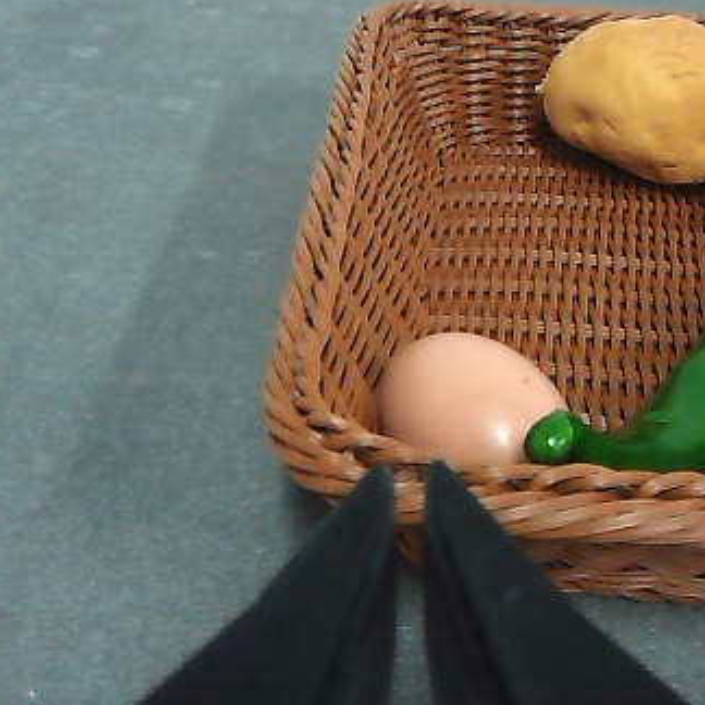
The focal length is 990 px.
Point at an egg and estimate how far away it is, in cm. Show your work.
Location: (464, 397)
Endpoints: (390, 364), (528, 428)
Size in the image = √((528 − 390)² + (428 − 364)²) = 152 px
Physical size ≈ 3.9 cm
Depth = focal length × physical size ÷ size in the image = 990 × 3.9 ÷ 152 = 25.4 cm
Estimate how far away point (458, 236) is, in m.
0.368
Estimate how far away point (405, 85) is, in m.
0.410
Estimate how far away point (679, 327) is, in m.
0.330
